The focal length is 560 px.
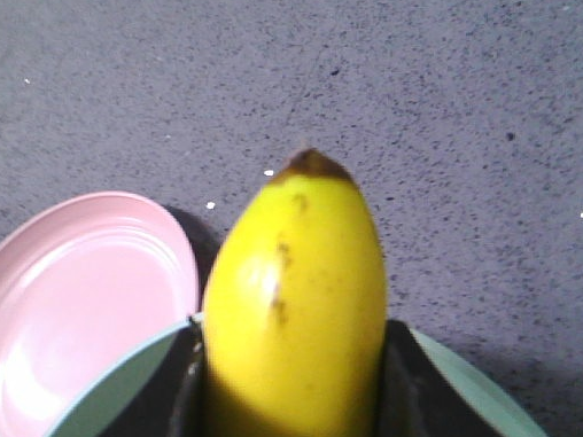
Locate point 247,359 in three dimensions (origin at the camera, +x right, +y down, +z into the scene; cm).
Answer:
(-0.7, 2.3, 9.2)

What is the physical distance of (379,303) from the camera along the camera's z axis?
0.330ft

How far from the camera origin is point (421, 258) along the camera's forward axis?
29.3 centimetres

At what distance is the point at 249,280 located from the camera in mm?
94

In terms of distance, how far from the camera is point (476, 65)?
1.134 feet

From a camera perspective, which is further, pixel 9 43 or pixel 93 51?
pixel 9 43

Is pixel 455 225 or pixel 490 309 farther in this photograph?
pixel 455 225

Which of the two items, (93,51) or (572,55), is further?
(93,51)

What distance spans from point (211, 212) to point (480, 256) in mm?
166

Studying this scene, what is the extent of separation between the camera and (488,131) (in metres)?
0.319

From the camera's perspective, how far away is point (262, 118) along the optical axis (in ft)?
1.279

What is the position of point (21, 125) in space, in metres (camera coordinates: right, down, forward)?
(-0.247, -0.085, 0.505)

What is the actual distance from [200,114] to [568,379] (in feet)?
0.961

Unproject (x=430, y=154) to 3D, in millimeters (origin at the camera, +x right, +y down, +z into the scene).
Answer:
(79, -37, 324)

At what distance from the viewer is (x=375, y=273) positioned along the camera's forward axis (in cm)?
10.0

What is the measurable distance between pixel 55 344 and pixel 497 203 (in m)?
0.271

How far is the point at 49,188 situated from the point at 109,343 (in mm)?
168

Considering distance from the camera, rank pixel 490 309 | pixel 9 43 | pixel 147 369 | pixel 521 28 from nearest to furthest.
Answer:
pixel 147 369 < pixel 490 309 < pixel 521 28 < pixel 9 43

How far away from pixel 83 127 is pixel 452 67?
29.8 centimetres

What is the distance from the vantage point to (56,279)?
1.223ft

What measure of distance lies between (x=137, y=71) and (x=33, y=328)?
234 mm

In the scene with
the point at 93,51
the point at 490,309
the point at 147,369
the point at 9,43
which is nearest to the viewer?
the point at 147,369

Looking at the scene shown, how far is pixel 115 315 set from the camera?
1.110 ft
